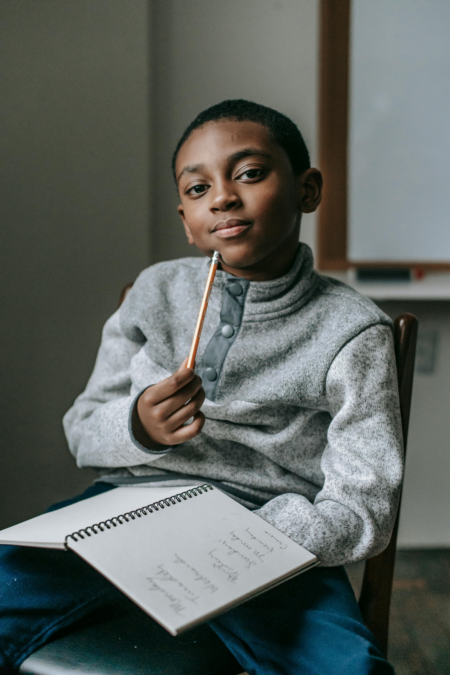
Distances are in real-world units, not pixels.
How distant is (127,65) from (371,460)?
1006 mm

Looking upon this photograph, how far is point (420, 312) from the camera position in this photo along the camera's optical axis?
1411 millimetres

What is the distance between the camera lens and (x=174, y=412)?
0.60 meters

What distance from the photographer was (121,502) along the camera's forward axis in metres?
0.62

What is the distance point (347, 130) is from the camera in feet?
4.43

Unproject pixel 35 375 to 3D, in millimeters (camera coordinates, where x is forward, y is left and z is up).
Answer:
(1174, 425, -86)

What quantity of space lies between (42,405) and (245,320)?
26.8 inches

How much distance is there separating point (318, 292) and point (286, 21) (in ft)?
2.93

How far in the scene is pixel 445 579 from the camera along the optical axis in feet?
4.51

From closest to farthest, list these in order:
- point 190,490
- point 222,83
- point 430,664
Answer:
point 190,490 → point 430,664 → point 222,83

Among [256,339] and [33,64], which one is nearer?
[256,339]

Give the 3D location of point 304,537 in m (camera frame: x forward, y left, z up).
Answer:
(0.55, -0.08, -0.21)

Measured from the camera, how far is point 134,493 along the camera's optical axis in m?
0.66

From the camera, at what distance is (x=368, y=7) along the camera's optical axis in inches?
51.4

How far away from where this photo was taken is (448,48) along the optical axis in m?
1.31

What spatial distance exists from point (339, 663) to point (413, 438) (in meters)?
1.08

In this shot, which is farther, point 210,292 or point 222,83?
point 222,83

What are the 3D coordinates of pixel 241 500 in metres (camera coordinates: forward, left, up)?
(0.69, -0.02, -0.21)

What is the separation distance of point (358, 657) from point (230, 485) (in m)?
0.28

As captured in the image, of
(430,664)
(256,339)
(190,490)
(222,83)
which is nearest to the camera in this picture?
(190,490)

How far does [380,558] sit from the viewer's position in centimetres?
69

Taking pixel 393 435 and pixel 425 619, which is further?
pixel 425 619

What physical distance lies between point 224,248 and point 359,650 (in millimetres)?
449
